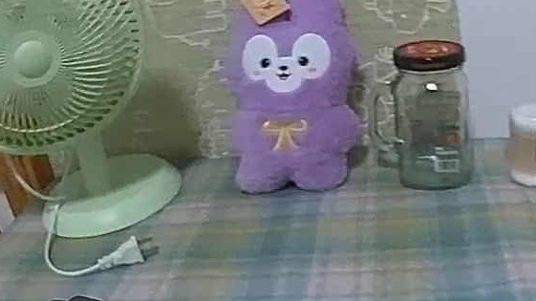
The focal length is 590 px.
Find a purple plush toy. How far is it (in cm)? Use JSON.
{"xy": [291, 64], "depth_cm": 59.3}
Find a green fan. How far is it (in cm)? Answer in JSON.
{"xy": [32, 47], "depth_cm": 46.0}
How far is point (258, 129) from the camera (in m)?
0.609
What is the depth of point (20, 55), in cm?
46.0
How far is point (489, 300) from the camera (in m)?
0.444
